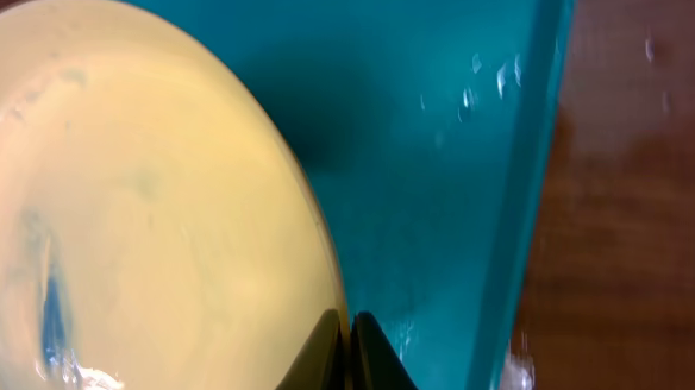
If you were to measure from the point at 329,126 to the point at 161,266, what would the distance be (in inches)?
5.55

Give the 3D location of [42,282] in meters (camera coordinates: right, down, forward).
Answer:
(-0.116, 0.033, 0.145)

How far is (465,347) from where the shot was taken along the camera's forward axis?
0.238m

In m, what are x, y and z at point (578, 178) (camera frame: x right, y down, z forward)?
(0.123, -0.009, 0.205)

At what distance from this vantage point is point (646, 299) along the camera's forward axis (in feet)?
0.672

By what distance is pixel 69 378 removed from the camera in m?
0.146

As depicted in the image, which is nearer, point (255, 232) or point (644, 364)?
point (255, 232)

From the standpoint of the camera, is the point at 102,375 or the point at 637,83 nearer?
the point at 102,375

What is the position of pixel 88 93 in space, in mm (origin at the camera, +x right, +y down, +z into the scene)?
(-83, -33, 122)

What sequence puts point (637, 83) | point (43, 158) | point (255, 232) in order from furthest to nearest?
point (637, 83), point (43, 158), point (255, 232)

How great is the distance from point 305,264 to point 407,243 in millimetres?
139

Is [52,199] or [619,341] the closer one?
[52,199]

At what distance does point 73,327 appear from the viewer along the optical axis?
14.4 cm

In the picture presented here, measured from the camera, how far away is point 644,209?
19.8 cm

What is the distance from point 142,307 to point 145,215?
33 millimetres

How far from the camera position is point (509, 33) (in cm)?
20.0

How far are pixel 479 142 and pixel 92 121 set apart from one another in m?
0.181

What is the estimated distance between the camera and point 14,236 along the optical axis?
0.144m

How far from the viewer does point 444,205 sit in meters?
0.227

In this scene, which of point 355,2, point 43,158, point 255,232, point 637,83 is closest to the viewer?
point 255,232

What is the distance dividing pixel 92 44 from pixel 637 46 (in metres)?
0.233

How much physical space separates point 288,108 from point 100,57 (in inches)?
5.30

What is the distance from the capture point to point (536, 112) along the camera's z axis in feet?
0.661
